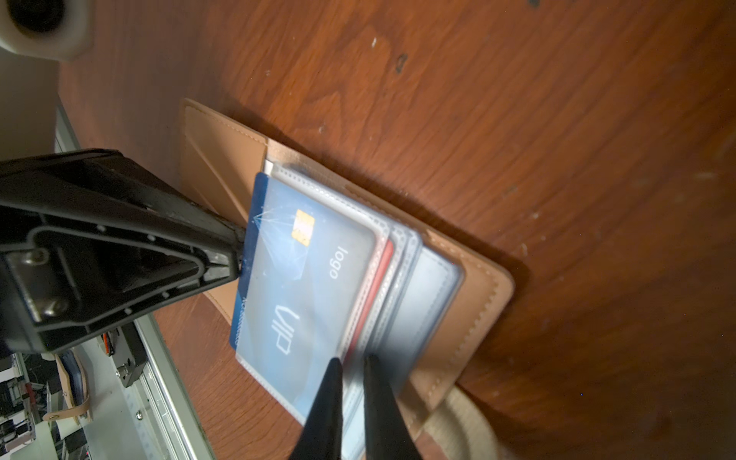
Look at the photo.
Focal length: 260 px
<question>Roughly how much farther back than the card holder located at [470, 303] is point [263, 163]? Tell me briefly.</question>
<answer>38 millimetres.</answer>
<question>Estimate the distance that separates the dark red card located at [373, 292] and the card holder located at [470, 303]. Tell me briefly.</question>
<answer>Around 30 millimetres, point to point.</answer>
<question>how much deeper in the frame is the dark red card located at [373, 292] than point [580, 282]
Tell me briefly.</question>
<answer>24 millimetres more distance.</answer>
